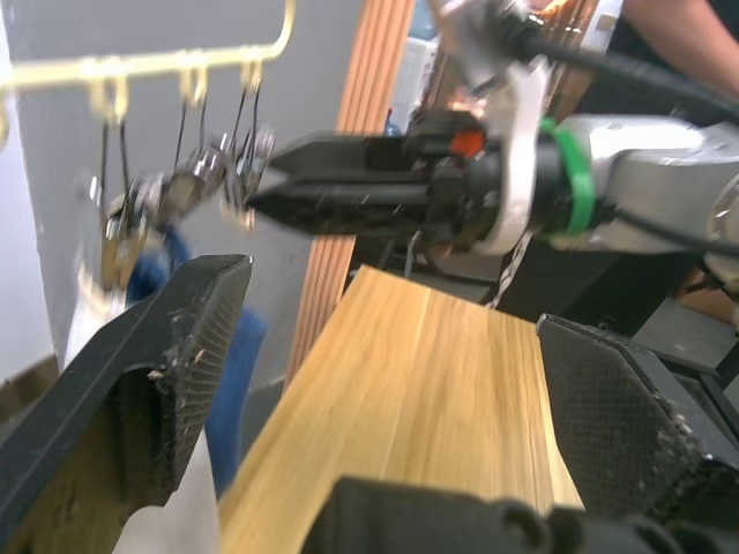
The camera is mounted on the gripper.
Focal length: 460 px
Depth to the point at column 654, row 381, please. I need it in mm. 69 millimeters
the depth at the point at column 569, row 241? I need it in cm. 20.7 centimeters
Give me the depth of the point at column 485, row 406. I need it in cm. 41.7 centimeters
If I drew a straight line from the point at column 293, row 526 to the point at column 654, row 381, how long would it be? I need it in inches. 11.7 inches
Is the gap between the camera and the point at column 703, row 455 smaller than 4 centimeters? No
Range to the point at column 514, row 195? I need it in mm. 184 millimeters
